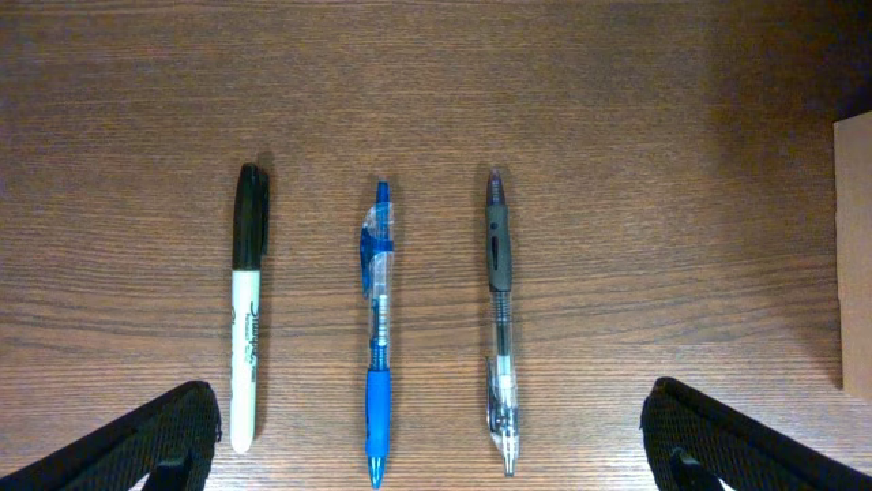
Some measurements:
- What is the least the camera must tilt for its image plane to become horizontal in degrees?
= 1
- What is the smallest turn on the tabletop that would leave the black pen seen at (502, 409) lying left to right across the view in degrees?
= 87
